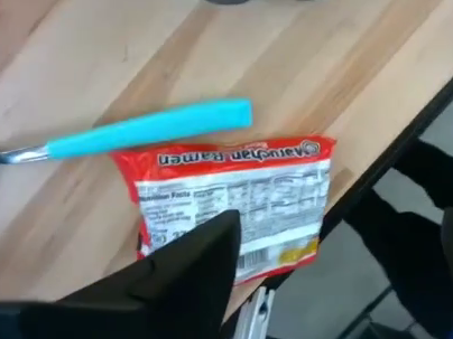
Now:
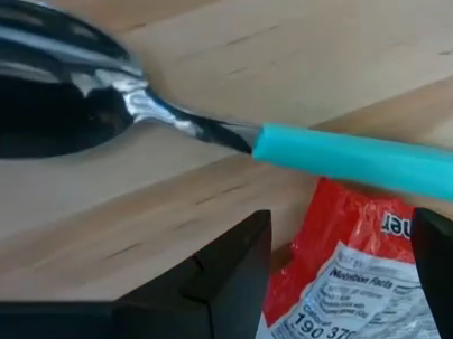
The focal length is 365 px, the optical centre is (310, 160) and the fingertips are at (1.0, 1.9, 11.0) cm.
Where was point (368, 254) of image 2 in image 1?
[155, 181]
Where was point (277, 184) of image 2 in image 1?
[104, 168]
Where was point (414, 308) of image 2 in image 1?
[231, 204]
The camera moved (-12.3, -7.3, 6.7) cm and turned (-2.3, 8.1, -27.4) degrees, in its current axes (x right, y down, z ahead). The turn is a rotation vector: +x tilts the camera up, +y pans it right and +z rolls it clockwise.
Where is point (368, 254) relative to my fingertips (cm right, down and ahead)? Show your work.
Match in image 1: (155, 181)
Lens distortion: small
With the camera's turn undone = (155, 181) rotated by (2.3, -8.1, 27.4) degrees = (103, 76)
Parallax in x = 103 − 368 = -265 px
Pixels from centre = 103 − 310 = -207 px
Depth = (focal length × move right − pixels from centre × move ahead) / parallax = (365 × (-12.3) − (-207) × 6.7) / (-265) = (-4489.5 − (-1386.9)) / (-265) = -3102.6 / (-265) = 11.7 cm
Right of the camera = (x − centre x) × depth / focal length = (368 − 310) × 11.7 / 365 = 1.9 cm
Down from the camera = (y − centre y) × depth / focal length = (254 − 160) × 11.7 / 365 = 3.0 cm
Offset = (right, down, depth) − fingertips = (1.9, 3.0, 11.7) − (1.0, 1.9, 11.0) = (0.9, 1.1, 0.7) cm
Would the fingertips close on that exact spot? maybe
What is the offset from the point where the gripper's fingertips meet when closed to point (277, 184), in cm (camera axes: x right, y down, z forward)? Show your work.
Match in image 1: (104, 168)
Lens distortion: small
With the camera's turn undone = (104, 168) rotated by (2.3, -8.1, 27.4) degrees = (56, 36)
Parallax in x = 56 − 277 = -221 px
Pixels from centre = 56 − 310 = -254 px
Depth = (focal length × move right − pixels from centre × move ahead) / parallax = (365 × (-12.3) − (-254) × 6.7) / (-221) = (-4489.5 − (-1701.8)) / (-221) = -2787.7 / (-221) = 12.6 cm
Right of the camera = (x − centre x) × depth / focal length = (277 − 310) × 12.6 / 365 = -1.1 cm
Down from the camera = (y − centre y) × depth / focal length = (184 − 160) × 12.6 / 365 = 0.8 cm
Offset = (right, down, depth) − fingertips = (-1.1, 0.8, 12.6) − (1.0, 1.9, 11.0) = (-2.1, -1.1, 1.6) cm
Would the fingertips close on that exact spot? no
